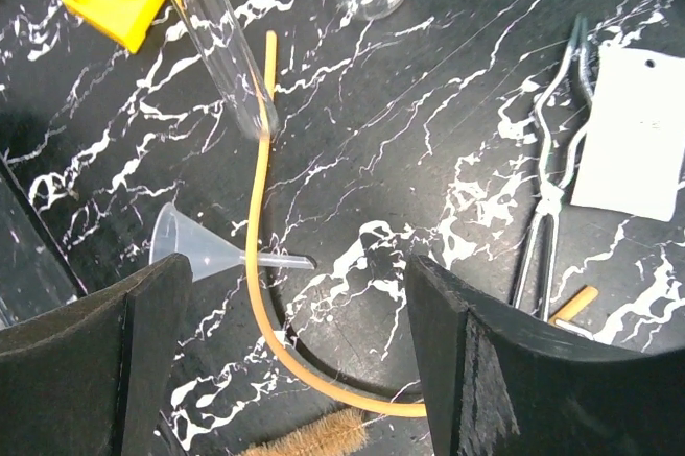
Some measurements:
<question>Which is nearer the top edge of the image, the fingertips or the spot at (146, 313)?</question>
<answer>the fingertips</answer>
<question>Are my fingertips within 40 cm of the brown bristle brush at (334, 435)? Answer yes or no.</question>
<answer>yes</answer>
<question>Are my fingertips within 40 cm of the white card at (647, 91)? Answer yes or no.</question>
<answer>yes</answer>
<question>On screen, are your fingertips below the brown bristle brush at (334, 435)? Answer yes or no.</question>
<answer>no</answer>
